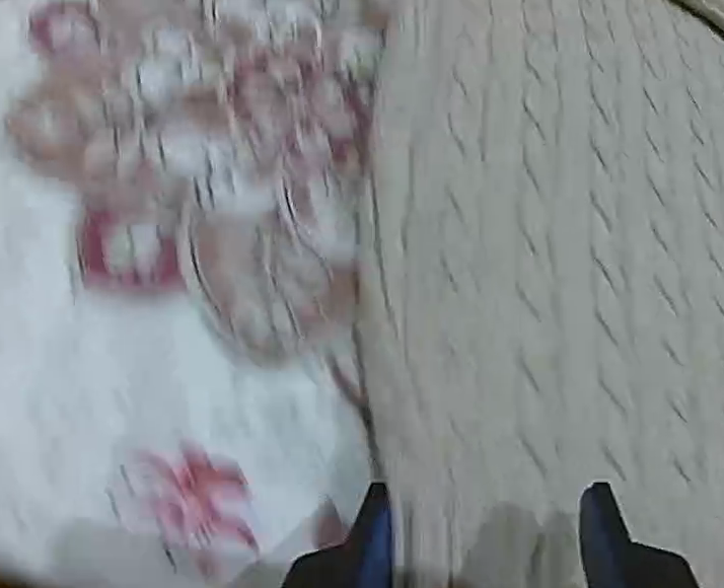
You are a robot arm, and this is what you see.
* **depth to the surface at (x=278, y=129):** 15 centimeters.
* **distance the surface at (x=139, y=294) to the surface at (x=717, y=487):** 16 centimeters.
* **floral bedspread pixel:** (x=21, y=218)
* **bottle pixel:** Not found.
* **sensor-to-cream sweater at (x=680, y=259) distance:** 18 centimeters.
